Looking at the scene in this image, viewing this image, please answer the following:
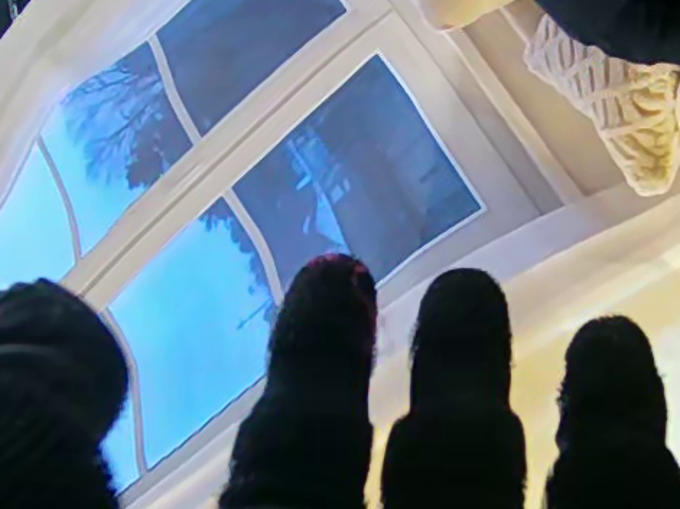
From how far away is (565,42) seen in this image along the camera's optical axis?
2.344 ft

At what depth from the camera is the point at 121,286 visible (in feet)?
2.90

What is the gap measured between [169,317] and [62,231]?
0.23 meters

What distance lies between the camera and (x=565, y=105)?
68.9 centimetres

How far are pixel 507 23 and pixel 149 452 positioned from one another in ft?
1.76

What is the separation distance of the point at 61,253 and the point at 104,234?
0.235ft

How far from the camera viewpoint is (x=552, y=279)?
625 millimetres

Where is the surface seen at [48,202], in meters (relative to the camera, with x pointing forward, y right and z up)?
(1.000, -0.353, 0.061)

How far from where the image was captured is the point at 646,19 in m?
0.31

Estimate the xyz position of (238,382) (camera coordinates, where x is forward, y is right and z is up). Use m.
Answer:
(0.753, -0.095, -0.123)

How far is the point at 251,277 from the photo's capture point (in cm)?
78.2

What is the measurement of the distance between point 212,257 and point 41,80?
1.439 ft

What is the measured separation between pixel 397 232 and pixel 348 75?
18.4 cm

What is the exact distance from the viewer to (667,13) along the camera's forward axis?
1.028ft

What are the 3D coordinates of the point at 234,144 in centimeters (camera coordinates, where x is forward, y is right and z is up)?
(85.0, -10.8, 11.3)

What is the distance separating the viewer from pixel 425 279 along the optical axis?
676 millimetres

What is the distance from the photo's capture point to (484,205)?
67.1cm
